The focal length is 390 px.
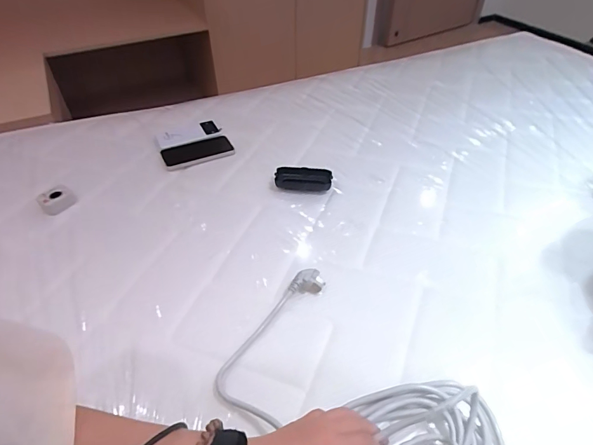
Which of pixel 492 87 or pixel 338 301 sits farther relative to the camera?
pixel 492 87

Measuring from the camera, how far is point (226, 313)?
57.6cm

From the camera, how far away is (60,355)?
1.085 ft

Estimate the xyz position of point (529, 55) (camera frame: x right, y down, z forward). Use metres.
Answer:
(0.805, -0.577, 1.341)

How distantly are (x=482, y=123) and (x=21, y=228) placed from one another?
1065 mm

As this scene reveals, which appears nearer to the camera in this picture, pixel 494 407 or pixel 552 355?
pixel 494 407

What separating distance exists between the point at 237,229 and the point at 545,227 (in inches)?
22.19

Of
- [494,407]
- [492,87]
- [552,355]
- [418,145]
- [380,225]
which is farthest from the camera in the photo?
[492,87]

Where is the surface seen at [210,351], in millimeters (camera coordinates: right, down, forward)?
(-117, 174, 526)

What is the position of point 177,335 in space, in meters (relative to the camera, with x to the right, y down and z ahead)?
(-0.168, 0.160, 0.546)

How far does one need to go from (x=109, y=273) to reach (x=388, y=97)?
85.2 cm

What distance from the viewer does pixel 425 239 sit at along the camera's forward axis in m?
0.688

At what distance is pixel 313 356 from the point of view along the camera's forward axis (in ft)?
1.737

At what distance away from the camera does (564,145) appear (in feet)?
3.063

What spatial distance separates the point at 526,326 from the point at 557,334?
0.042 meters

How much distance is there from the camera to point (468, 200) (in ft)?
2.499

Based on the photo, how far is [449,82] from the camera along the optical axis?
3.845 ft

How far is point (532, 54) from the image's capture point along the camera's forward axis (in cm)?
134.3

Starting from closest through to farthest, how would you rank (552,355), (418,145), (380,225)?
(552,355) → (380,225) → (418,145)

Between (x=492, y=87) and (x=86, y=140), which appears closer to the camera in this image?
(x=86, y=140)

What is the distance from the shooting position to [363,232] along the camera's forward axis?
2.302ft

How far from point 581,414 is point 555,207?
40.6 centimetres

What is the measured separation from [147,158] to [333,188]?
433mm
